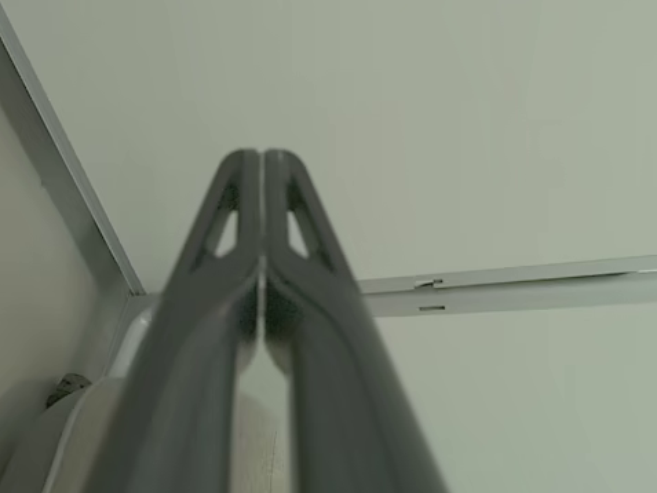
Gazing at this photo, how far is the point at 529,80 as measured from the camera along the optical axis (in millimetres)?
701

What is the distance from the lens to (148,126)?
756 mm

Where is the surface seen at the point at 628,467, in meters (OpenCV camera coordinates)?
(0.462, 0.336, 1.168)

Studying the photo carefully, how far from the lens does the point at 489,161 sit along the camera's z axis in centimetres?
77.7

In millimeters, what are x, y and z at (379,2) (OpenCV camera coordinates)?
(53, -241, 645)

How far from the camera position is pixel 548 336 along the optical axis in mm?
974

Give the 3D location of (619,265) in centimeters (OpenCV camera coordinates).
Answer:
(35.3, 1.8, 88.3)

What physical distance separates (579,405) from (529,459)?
0.152 metres

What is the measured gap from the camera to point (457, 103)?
0.724 m

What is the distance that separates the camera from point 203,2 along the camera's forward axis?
0.647 m

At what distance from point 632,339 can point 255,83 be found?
616 mm

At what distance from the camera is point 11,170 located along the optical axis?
78.4 centimetres

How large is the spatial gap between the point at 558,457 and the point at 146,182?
2.579ft

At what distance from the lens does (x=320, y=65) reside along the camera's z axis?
27.41 inches

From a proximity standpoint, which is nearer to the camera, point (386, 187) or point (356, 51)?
point (356, 51)

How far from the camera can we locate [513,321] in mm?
959

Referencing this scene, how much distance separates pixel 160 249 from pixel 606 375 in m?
0.641

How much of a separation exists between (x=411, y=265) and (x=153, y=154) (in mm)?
355

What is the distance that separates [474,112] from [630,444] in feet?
2.163

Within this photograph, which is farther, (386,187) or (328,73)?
(386,187)
